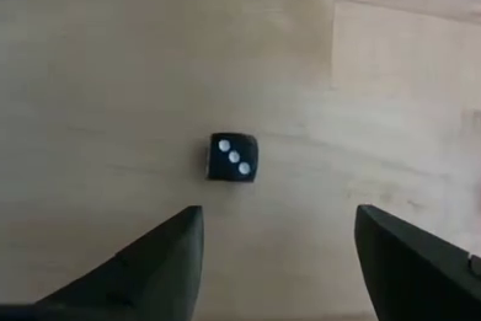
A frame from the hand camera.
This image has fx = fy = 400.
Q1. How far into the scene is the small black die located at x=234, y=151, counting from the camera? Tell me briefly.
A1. 11.4 cm or so.

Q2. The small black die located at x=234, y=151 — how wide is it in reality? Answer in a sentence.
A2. My estimate is 1.4 cm.

